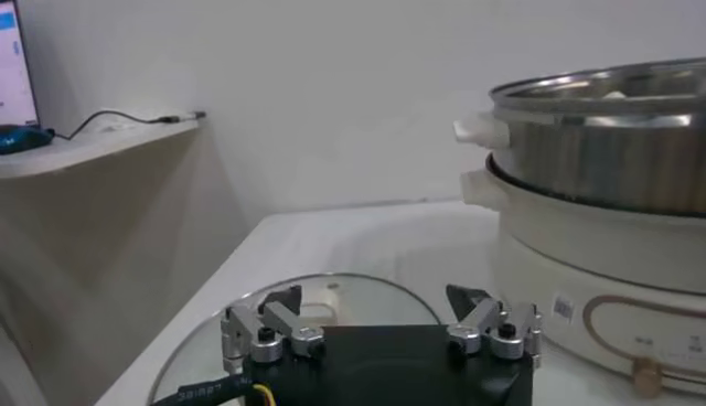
Prompt: Tell me how far into the scene the surface at <115, 70> sits, measured from the camera.
Options: 8 inches | 28 inches | 15 inches
Response: 28 inches

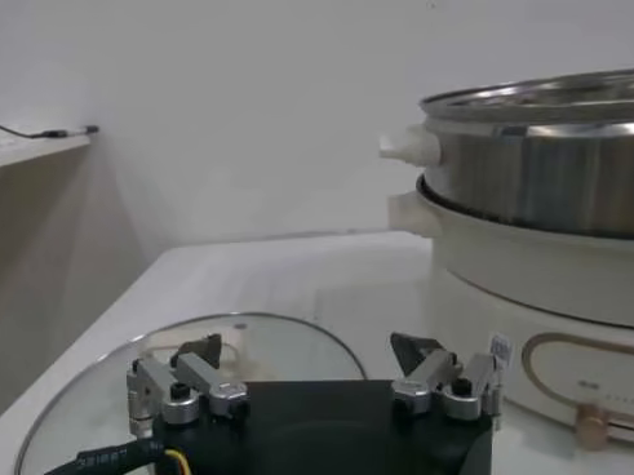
Prompt: Tell me how far into the scene the surface at <504, 272> sits, measured from the camera.
Options: 7 inches | 12 inches
Response: 12 inches

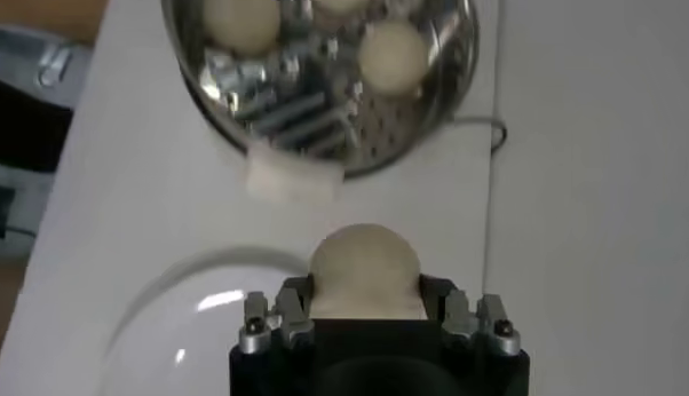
Prompt: Tell me how far into the scene the surface at <307, 56> sits, measured from the camera.
Options: 62 inches | 31 inches | 16 inches
Response: 16 inches

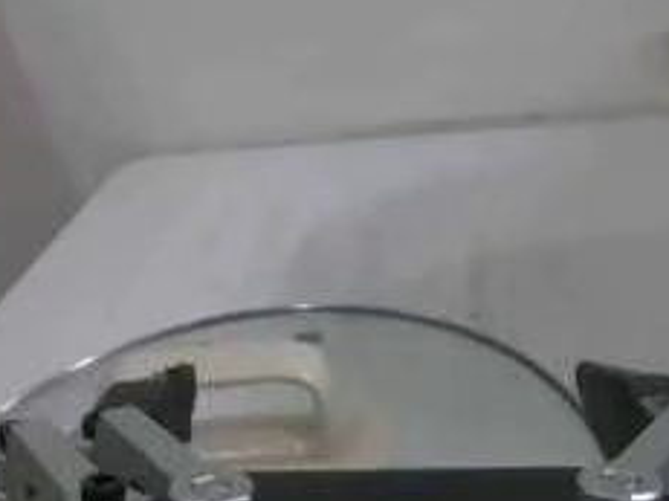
Prompt: Tell me how far into the scene the surface at <438, 346> sits, measured from the camera.
Options: 18 inches | 26 inches
Response: 18 inches

